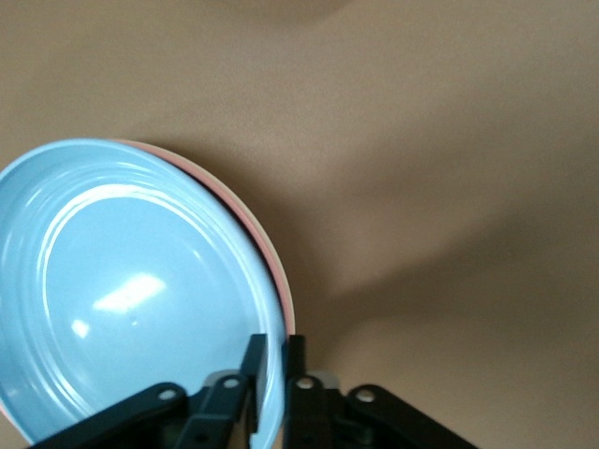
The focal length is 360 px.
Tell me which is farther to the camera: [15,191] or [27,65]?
[27,65]

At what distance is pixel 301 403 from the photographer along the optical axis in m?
0.107

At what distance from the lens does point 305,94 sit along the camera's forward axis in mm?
191

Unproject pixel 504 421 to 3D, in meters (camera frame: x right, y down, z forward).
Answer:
(0.115, 0.110, 0.202)

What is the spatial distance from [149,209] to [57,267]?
0.060 meters

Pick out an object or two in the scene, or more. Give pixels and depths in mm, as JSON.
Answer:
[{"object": "pink plate", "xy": [272, 267], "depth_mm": 166}, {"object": "sky-blue plate", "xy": [121, 290], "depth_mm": 188}]

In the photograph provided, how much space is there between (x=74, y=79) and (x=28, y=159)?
0.073 meters

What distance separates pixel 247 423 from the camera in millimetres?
116

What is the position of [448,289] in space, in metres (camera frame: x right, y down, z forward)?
(0.080, 0.035, 0.196)

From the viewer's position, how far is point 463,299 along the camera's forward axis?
0.195 metres

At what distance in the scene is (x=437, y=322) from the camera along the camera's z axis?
0.200 meters

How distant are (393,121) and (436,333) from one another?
11.8 cm

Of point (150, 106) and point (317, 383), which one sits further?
point (150, 106)

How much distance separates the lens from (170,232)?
0.180m

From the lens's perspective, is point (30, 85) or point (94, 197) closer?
point (94, 197)

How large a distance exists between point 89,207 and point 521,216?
22.0 centimetres

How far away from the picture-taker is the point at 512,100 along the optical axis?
0.175 meters

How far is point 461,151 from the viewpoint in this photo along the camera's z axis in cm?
18.3
